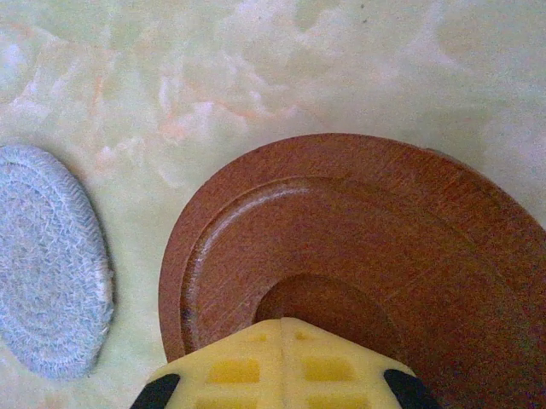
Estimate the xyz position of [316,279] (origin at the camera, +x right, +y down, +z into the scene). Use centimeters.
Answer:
(1.0, 1.9, 8.3)

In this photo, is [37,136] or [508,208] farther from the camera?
[37,136]

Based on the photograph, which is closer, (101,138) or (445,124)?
(445,124)

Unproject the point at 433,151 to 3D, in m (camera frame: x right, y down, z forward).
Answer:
(0.036, -0.012, 0.074)

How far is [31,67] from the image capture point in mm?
138

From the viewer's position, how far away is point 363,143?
69mm

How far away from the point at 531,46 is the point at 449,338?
0.202 feet

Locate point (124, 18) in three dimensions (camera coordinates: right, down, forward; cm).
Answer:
(-5.1, -6.3, 11.1)

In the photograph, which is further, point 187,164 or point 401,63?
point 187,164

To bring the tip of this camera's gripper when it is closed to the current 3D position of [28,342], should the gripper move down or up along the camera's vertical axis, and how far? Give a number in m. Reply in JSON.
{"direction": "down", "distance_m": 0.031}

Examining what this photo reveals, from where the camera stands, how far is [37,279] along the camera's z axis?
0.15m

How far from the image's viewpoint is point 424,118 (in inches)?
2.93

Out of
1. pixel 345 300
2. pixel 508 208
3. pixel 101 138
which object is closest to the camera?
pixel 508 208

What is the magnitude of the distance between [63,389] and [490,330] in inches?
7.37

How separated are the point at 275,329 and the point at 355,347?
0.79 inches

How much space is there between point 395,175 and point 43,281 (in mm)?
155

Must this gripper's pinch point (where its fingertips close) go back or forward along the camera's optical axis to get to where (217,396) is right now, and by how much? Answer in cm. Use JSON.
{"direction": "back", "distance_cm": 3.5}

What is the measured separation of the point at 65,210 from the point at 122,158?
0.04m

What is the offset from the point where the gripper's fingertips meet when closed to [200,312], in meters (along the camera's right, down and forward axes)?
(-0.024, -0.005, 0.006)

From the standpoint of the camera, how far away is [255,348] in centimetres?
7.3

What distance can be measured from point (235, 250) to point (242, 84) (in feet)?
0.15

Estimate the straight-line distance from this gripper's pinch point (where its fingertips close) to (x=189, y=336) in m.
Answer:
0.03

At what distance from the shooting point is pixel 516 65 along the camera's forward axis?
6.6 centimetres

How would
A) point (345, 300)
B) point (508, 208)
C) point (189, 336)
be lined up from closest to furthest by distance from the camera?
point (508, 208), point (345, 300), point (189, 336)

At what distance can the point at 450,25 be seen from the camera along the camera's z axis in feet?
0.23

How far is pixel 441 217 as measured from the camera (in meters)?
0.07

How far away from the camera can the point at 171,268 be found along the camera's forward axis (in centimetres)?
9.9
